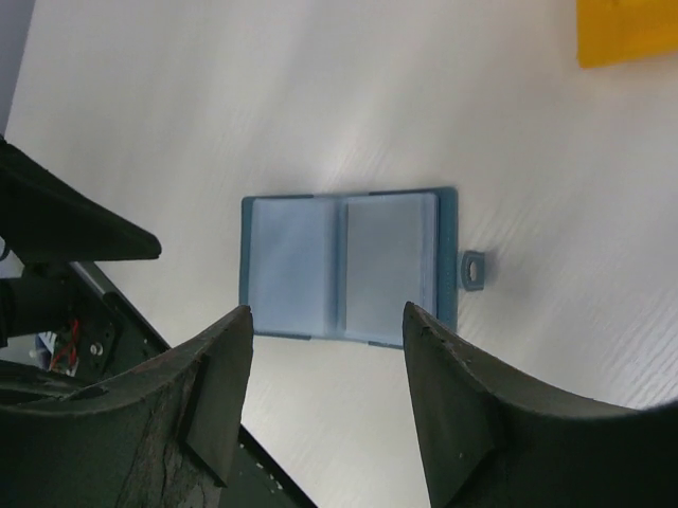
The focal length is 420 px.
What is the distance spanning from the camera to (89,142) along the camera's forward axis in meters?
0.450

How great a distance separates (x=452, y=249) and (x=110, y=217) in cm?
18.8

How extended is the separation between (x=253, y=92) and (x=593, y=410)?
32.6cm

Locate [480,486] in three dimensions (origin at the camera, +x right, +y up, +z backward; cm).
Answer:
(2.5, -4.1, -7.4)

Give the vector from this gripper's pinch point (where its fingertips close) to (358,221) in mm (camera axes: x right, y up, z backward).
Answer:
(17, 44, -124)

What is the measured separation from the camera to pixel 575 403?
6.9 centimetres

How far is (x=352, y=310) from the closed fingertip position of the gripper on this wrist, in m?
0.129

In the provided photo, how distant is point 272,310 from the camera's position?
1.006 ft

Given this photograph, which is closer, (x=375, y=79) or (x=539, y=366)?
(x=539, y=366)

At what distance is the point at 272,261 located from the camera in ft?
1.012

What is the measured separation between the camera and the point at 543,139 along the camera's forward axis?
225 mm

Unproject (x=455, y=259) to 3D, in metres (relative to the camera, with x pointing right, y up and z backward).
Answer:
(0.070, -0.001, -0.249)

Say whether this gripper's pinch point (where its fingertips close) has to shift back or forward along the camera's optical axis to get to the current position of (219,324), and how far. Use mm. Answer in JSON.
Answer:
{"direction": "back", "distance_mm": 27}

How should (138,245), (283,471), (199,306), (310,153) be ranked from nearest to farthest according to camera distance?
(138,245) → (310,153) → (283,471) → (199,306)

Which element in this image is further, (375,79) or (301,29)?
(301,29)

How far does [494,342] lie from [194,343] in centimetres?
18.8

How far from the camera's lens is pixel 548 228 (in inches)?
8.84

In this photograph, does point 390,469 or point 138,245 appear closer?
point 138,245

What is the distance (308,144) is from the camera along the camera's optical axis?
0.996 ft

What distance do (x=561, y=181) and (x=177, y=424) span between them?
22.0 cm

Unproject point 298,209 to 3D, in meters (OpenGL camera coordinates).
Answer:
(-0.029, 0.035, -0.297)

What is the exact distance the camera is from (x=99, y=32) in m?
0.437

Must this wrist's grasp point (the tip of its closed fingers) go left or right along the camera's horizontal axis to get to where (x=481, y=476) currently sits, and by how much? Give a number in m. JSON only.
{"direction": "right", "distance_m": 0.029}

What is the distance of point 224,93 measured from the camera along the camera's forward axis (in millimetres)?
346

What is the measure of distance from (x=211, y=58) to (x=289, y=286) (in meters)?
0.212

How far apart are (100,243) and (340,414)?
191 mm

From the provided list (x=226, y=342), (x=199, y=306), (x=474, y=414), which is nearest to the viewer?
(x=474, y=414)
